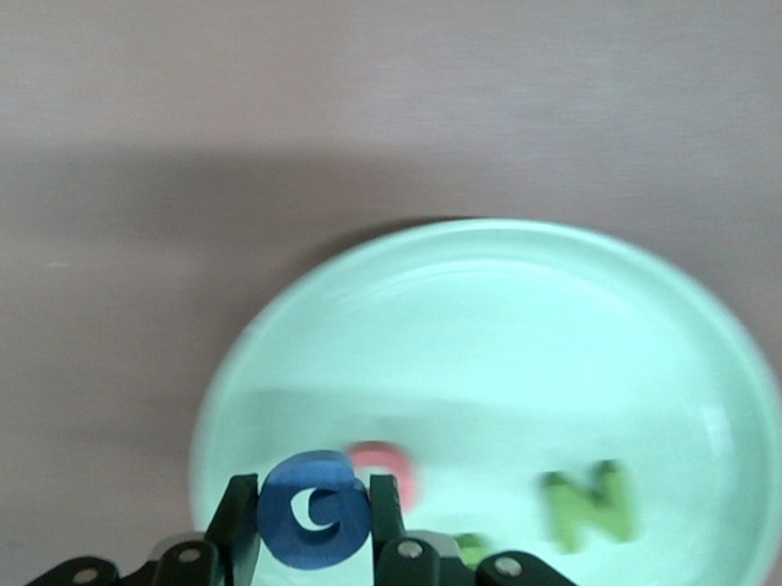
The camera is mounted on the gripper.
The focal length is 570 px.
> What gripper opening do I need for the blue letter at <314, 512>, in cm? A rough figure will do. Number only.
3
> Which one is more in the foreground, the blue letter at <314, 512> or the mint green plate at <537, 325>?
blue letter
